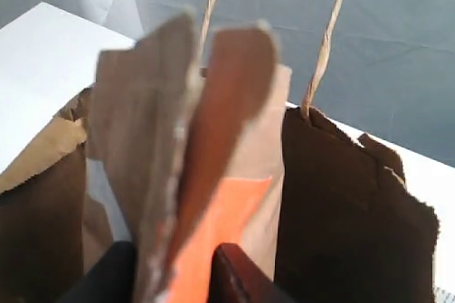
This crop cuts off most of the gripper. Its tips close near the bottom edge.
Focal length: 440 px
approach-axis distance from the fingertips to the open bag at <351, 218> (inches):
3.6
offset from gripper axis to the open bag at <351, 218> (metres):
0.086 to the right / 0.021 down
